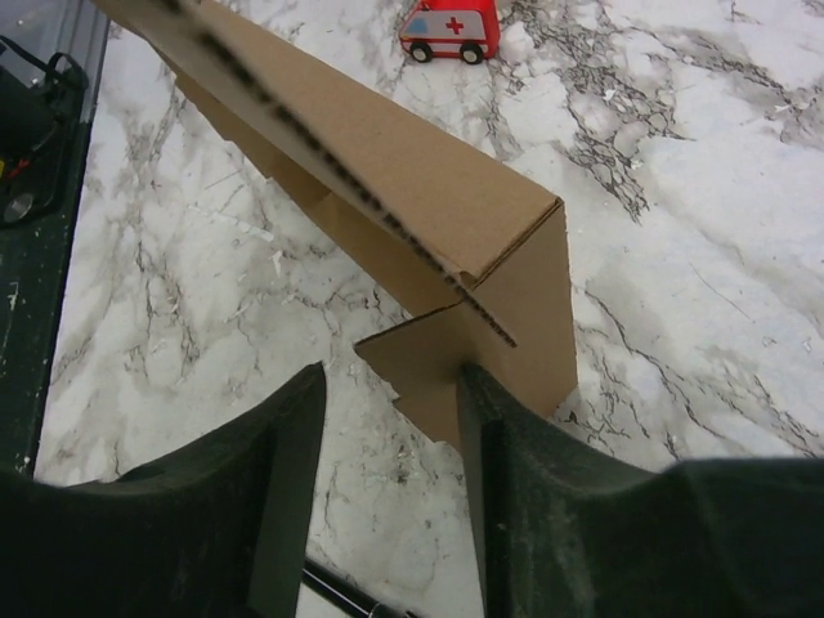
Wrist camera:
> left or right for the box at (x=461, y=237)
Right
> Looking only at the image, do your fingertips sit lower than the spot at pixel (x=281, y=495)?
No
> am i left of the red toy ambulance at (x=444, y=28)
Yes
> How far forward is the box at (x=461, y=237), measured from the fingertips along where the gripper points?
About 1 cm
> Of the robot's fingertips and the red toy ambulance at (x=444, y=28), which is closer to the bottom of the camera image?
The robot's fingertips
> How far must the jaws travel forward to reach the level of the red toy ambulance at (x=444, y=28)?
About 27 cm
